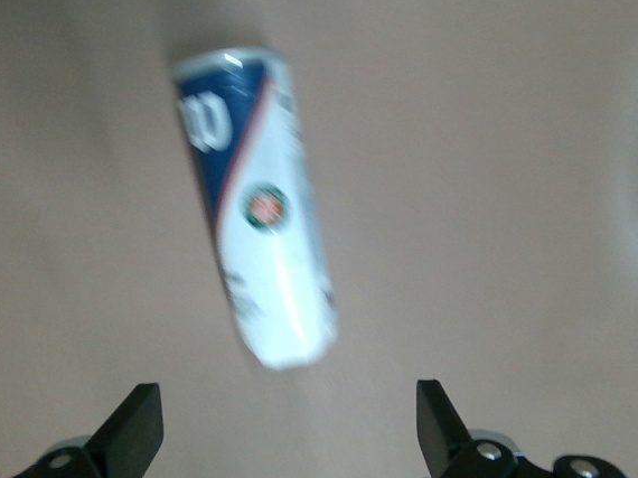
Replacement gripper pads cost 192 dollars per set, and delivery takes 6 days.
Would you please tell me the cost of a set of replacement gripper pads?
192 dollars
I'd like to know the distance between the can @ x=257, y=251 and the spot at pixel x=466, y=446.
About 20.4cm
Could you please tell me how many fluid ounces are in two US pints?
There are 32 US fluid ounces in two US pints.
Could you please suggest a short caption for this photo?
Blurry can below an open gripper
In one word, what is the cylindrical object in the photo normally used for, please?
Drinking
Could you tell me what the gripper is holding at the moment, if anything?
Nothing
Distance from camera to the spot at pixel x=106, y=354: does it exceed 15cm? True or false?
True
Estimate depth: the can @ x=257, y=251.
About 29.5cm
